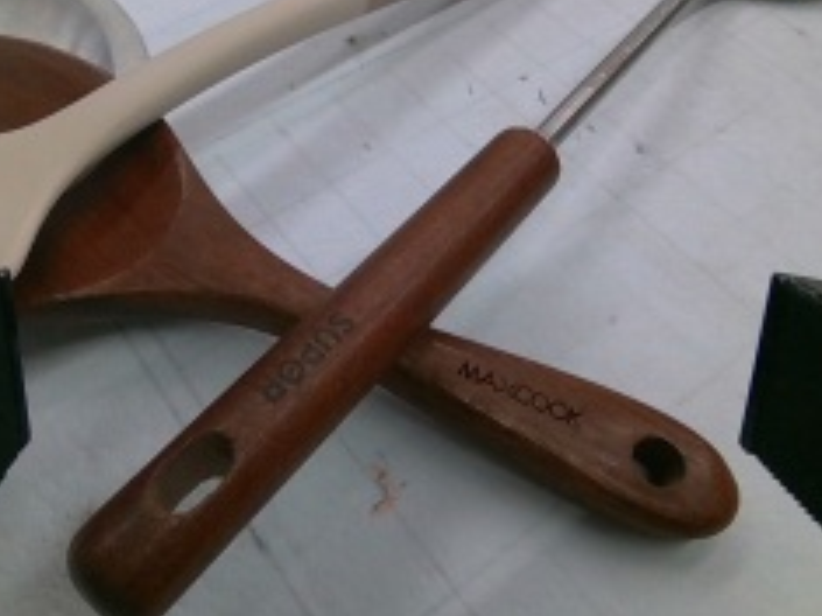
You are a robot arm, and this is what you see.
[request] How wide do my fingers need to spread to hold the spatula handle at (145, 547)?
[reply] I'd put it at 1.8 cm.
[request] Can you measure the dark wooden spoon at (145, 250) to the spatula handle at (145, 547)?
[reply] Roughly 6.5 cm.
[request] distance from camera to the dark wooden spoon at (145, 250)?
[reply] 16.1 cm, roughly.
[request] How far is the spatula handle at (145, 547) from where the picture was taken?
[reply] Maybe 11.8 cm.
